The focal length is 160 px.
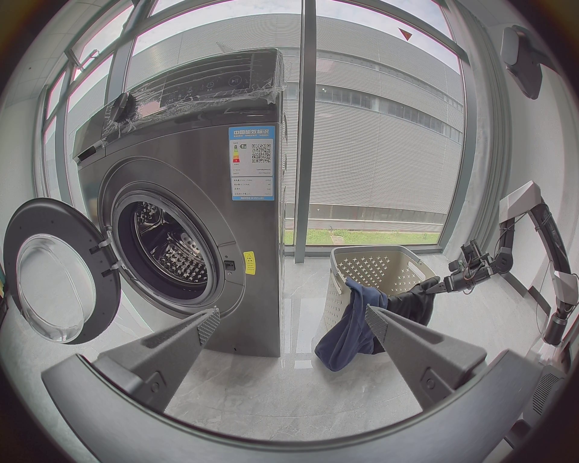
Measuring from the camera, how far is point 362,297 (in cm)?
35.5

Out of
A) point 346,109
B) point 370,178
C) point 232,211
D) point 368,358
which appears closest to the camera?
point 232,211

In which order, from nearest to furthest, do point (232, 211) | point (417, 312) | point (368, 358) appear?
point (232, 211) < point (417, 312) < point (368, 358)

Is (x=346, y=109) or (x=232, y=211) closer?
(x=232, y=211)

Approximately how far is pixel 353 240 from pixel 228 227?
1128 mm

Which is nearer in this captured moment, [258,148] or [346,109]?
[258,148]

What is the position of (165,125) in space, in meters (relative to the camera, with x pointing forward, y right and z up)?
(0.177, -0.197, 0.167)

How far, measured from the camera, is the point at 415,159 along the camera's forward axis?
35.88 inches

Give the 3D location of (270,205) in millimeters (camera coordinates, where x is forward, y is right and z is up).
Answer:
(242, -29, 40)

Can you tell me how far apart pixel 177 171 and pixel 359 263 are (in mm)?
684

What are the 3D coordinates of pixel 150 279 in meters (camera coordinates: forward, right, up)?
(0.367, -0.423, -0.147)

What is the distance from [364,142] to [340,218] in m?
0.552

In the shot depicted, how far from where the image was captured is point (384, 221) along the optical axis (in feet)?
3.738

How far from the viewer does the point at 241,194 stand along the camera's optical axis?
0.233 metres

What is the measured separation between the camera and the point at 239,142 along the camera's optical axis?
19.9cm

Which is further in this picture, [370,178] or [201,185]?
[370,178]

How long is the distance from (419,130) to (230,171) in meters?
1.362

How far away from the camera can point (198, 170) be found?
215mm

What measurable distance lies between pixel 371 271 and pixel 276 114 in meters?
0.708

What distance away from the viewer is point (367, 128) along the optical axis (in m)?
0.834

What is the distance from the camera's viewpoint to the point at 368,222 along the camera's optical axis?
113.7 cm

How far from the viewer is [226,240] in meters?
0.276

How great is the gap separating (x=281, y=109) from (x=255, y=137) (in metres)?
0.058
